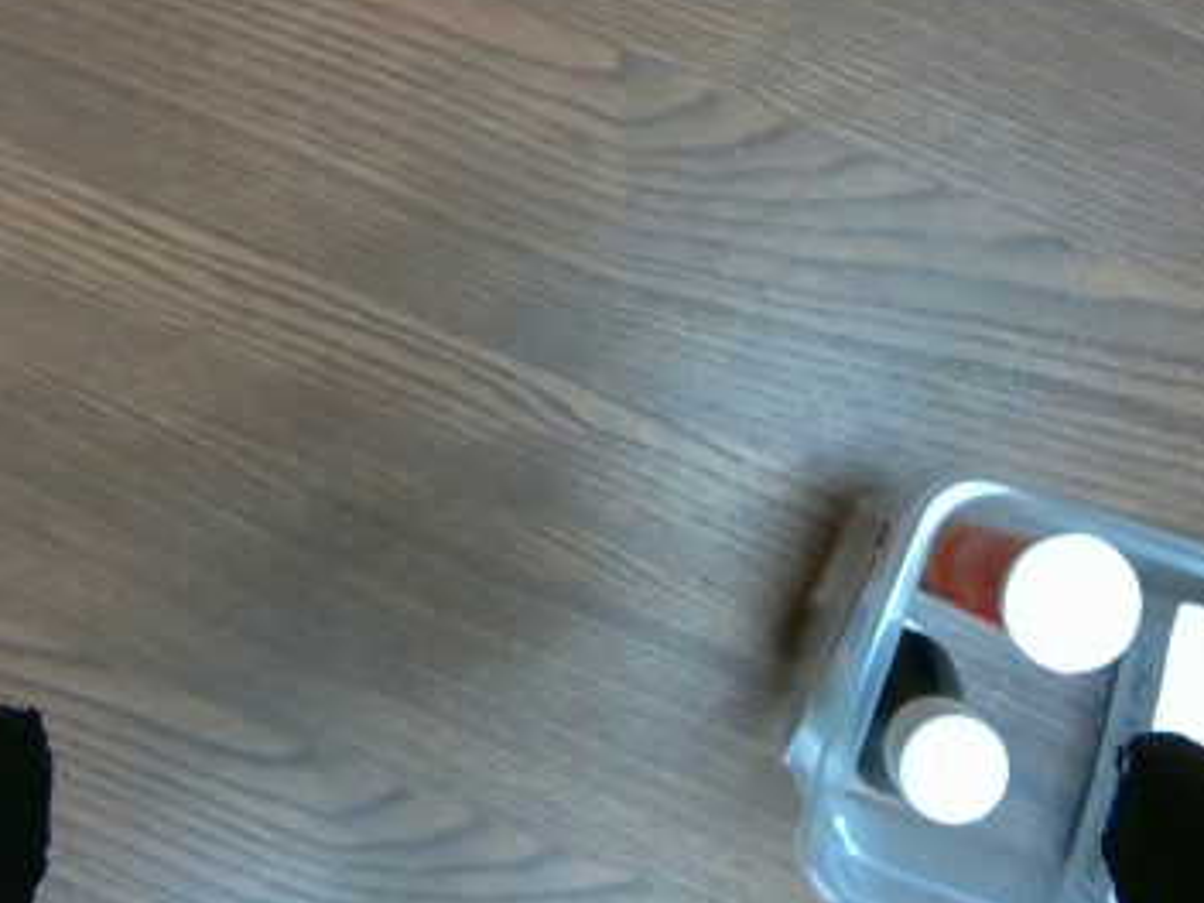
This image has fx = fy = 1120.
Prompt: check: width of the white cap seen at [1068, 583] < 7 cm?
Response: Yes.

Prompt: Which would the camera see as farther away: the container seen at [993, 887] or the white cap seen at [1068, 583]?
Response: container

